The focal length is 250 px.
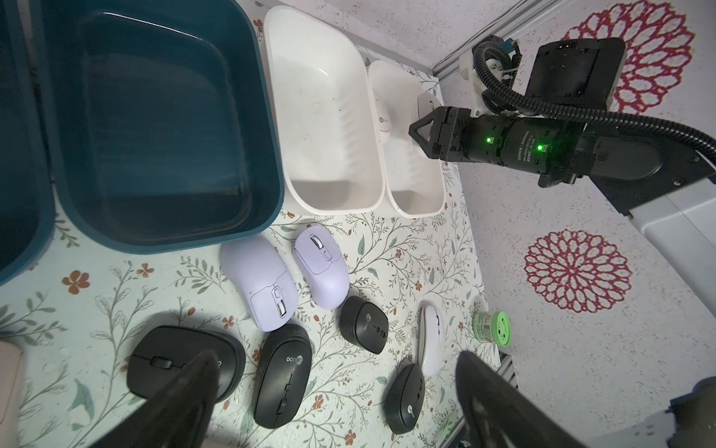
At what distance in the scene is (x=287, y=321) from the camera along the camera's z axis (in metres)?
0.296

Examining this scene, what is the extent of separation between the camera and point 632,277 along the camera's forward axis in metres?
0.495

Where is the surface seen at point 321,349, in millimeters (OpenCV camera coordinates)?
(-26, 160, 337)

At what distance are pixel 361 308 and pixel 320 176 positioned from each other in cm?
18.9

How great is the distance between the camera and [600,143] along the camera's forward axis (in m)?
0.234

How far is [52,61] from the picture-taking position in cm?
18.2

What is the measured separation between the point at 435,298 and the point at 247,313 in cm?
37.8

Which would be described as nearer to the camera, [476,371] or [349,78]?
[476,371]

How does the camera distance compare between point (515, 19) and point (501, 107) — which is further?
point (515, 19)

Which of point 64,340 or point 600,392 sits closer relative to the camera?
point 64,340

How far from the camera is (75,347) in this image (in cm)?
20.2

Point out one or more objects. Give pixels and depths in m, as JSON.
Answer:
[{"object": "teal plastic bin", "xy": [162, 127], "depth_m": 0.266}]

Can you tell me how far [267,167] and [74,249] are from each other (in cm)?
17.8

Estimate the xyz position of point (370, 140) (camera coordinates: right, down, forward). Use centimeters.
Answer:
(4.4, -11.7, 38.0)

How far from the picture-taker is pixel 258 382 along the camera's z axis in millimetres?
267

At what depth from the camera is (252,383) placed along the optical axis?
277 millimetres

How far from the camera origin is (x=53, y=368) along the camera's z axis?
19.3cm

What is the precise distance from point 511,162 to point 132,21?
443 millimetres
